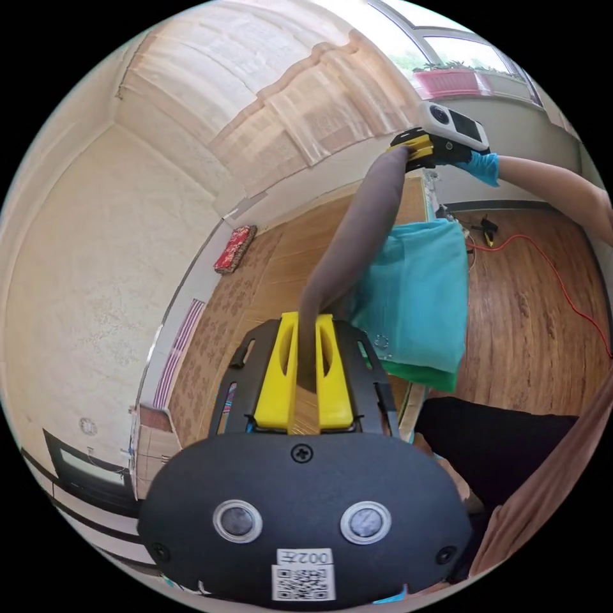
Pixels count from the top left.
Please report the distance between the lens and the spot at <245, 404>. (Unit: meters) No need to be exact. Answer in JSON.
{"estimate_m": 0.06}

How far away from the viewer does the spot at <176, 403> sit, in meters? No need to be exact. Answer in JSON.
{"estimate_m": 1.31}

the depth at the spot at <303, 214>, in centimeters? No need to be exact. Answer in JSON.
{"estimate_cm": 126}

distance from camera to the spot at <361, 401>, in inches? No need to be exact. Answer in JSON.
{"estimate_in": 3}

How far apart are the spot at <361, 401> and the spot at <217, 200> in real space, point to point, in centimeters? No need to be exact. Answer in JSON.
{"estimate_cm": 231}

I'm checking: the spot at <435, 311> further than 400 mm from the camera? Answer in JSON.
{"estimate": false}

